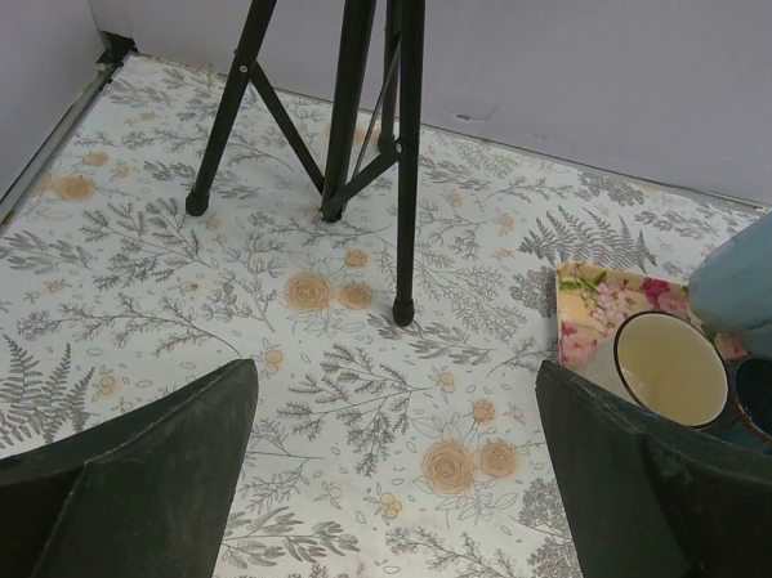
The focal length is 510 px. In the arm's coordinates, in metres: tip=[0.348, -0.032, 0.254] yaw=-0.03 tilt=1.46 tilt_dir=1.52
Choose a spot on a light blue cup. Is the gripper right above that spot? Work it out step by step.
Light blue cup: at (757, 289)
Where the gripper would land: (323, 524)
Gap right in the image ≈ 0.305 m
Gap up in the image ≈ 0.162 m
Image right, in the arm's axes = (cos(yaw), sin(yaw)) = (cos(-0.03), sin(-0.03)) = (1.000, -0.030)
Image up, in the arm's axes = (-sin(yaw), cos(yaw)) = (0.030, 1.000)
Move = gap right · image right + gap up · image up = 0.305 · (1.000, -0.030) + 0.162 · (0.030, 1.000) = (0.310, 0.153) m
Goal = tip + move = (0.348, -0.032) + (0.310, 0.153) = (0.658, 0.121) m
Length of the move = √(0.310² + 0.153²) = 0.346 m
Lined up (within 0.02 m)? 0.346 ≥ 0.02, so no
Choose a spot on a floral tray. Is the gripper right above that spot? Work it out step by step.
Floral tray: at (597, 296)
Where the gripper would land: (323, 524)
Gap right in the image ≈ 0.242 m
Gap up in the image ≈ 0.215 m
Image right, in the arm's axes = (cos(yaw), sin(yaw)) = (cos(-0.03), sin(-0.03)) = (1.000, -0.030)
Image up, in the arm's axes = (-sin(yaw), cos(yaw)) = (0.030, 1.000)
Move = gap right · image right + gap up · image up = 0.242 · (1.000, -0.030) + 0.215 · (0.030, 1.000) = (0.248, 0.208) m
Goal = tip + move = (0.348, -0.032) + (0.248, 0.208) = (0.596, 0.176) m
Length of the move = √(0.248² + 0.208²) = 0.324 m
Lined up (within 0.02 m)? 0.324 ≥ 0.02, so no
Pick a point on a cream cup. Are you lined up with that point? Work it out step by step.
Cream cup: at (657, 361)
Where the gripper would land: (323, 524)
Gap right in the image ≈ 0.246 m
Gap up in the image ≈ 0.122 m
Image right, in the arm's axes = (cos(yaw), sin(yaw)) = (cos(-0.03), sin(-0.03)) = (1.000, -0.030)
Image up, in the arm's axes = (-sin(yaw), cos(yaw)) = (0.030, 1.000)
Move = gap right · image right + gap up · image up = 0.246 · (1.000, -0.030) + 0.122 · (0.030, 1.000) = (0.250, 0.115) m
Goal = tip + move = (0.348, -0.032) + (0.250, 0.115) = (0.598, 0.083) m
Length of the move = √(0.250² + 0.115²) = 0.275 m
Lined up (within 0.02 m)? 0.275 ≥ 0.02, so no
